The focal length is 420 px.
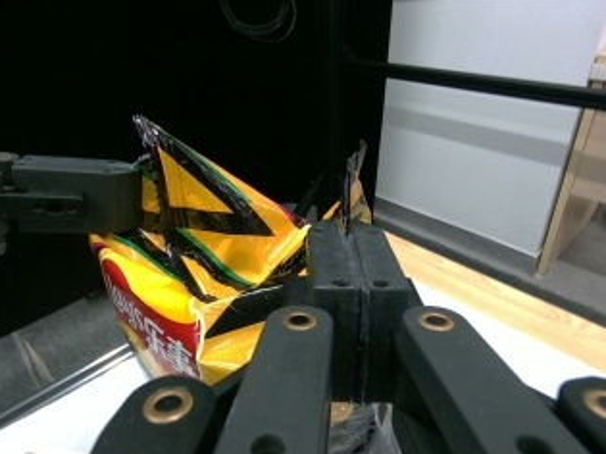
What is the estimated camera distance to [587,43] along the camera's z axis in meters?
1.10

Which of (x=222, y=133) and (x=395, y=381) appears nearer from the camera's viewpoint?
(x=395, y=381)

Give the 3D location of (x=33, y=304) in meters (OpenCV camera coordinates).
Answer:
(-0.815, 0.236, 1.262)

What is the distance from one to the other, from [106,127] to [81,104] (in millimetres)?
84

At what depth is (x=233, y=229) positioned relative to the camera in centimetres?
17.8

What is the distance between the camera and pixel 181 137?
1284 mm

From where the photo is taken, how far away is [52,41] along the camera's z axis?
3.314ft

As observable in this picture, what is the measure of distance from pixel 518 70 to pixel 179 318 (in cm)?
140.8

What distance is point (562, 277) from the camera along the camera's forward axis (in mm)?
1448

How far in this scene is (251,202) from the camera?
0.582ft

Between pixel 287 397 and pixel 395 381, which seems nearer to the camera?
pixel 287 397

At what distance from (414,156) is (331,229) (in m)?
1.61

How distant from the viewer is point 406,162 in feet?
5.50

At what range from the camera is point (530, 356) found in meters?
0.41

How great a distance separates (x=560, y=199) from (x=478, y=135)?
1.091ft

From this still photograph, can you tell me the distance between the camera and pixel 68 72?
1053 millimetres

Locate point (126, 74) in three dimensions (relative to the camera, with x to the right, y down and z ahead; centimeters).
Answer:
(-48.0, -41.6, 113.3)

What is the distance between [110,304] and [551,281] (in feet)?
4.96

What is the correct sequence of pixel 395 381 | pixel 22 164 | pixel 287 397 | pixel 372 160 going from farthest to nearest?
1. pixel 372 160
2. pixel 22 164
3. pixel 395 381
4. pixel 287 397

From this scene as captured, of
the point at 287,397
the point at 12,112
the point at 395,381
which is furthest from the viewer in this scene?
the point at 12,112

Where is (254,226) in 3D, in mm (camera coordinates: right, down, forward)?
(-20, 0, 178)

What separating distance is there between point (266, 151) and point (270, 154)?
0.02m

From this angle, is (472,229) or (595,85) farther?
(472,229)
